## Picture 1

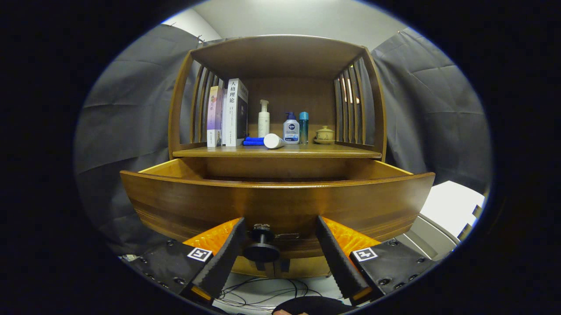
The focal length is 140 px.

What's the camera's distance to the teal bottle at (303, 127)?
Depth: 52.4 centimeters.

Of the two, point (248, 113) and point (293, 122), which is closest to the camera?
Point (293, 122), by the look of it.

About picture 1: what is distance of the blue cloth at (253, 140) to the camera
Close to 46.4 centimeters.

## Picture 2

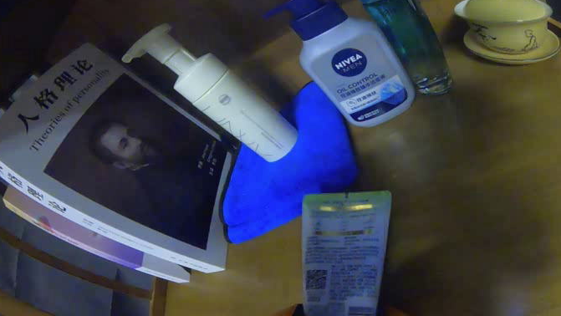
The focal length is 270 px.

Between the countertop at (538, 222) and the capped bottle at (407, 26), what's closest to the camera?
The countertop is closer.

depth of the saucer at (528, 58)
That's 13.5 centimeters.

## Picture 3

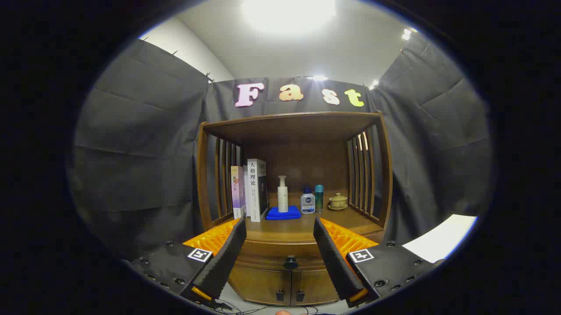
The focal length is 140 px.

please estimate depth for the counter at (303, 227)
It's about 42.8 centimeters away.

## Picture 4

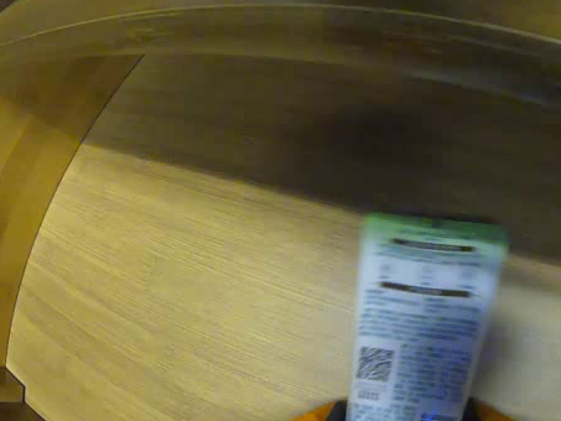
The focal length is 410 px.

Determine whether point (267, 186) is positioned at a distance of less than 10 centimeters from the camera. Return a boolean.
False

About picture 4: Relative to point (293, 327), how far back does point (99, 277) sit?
By about 4.7 centimeters.

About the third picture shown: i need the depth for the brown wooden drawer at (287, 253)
About 31.2 centimeters.

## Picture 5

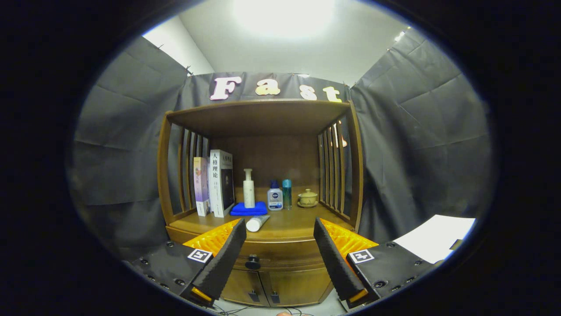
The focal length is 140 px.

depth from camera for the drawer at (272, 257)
Close to 28.2 centimeters.

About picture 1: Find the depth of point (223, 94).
Depth: 41.4 centimeters.

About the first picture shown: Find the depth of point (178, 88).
That's 25.2 centimeters.

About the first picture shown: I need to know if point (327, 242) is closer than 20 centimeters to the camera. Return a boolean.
True

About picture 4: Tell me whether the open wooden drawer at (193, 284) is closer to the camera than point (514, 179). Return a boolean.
False

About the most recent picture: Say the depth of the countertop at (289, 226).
The camera is 38.4 centimeters from the countertop at (289, 226).

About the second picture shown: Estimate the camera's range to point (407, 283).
The camera is 12.9 centimeters from point (407, 283).

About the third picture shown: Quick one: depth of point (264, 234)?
Estimated at 37.5 centimeters.

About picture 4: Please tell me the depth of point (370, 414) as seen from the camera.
About 10.8 centimeters from the camera.

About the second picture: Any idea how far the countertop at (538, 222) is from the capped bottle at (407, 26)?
About 16.1 centimeters, straight-line.

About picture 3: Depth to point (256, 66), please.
Close to 203.5 centimeters.

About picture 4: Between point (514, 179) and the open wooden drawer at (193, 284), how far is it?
I'd say 15.3 centimeters.

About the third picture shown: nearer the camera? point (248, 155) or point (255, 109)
It looks like point (248, 155) is nearer.

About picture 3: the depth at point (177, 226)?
Estimated at 64.3 centimeters.

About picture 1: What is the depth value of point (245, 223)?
It's roughly 13.7 centimeters from the lens.

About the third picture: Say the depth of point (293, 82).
It's 138.3 centimeters away.

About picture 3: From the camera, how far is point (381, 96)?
114.6 centimeters.

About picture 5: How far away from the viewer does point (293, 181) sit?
That's 65.3 centimeters.

